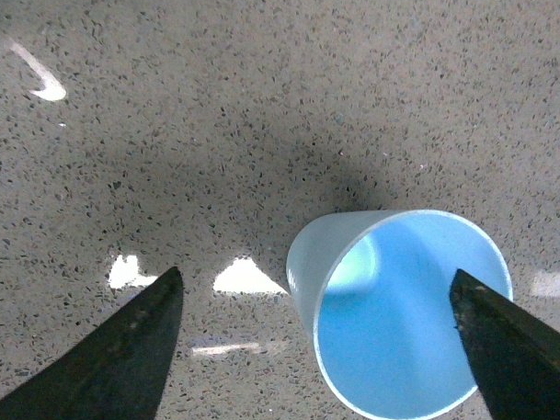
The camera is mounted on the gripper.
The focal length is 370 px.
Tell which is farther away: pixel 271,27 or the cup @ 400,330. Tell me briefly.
Of pixel 271,27 and the cup @ 400,330, the more distant from the viewpoint is pixel 271,27.
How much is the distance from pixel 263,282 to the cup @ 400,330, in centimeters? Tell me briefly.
A string stretched from pixel 263,282 to the cup @ 400,330 would measure 7.5 cm.
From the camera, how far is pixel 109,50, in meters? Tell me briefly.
Seen from the camera, pixel 109,50 lies at a depth of 0.175 m.
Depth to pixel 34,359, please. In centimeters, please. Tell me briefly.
Along the camera's viewing axis, pixel 34,359 is 17.5 cm out.
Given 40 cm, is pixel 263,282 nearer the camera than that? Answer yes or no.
yes
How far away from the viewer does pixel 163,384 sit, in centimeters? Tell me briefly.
In camera coordinates, pixel 163,384 has a depth of 9.1 cm.
